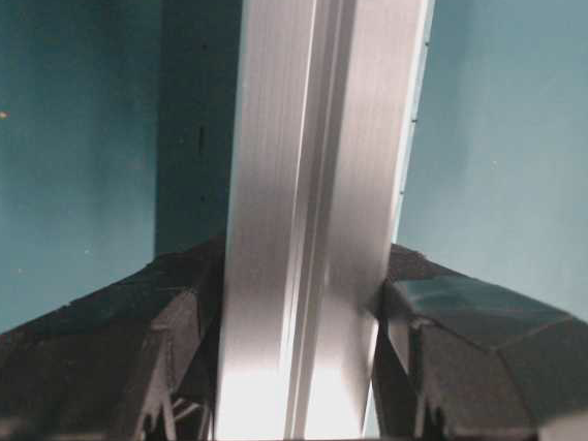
Q: Measure the straight-line distance from point column 487, row 194 to the rail at column 318, row 126. Use centimetres. Leave out the unit.
A: 8.5
Q: Can you tell how far point column 508, row 220 is from the camera, in centimetres? Leave out the unit.
A: 18.4
Q: Range to point column 495, row 233, in centimetres? Leave out the unit.
A: 18.6
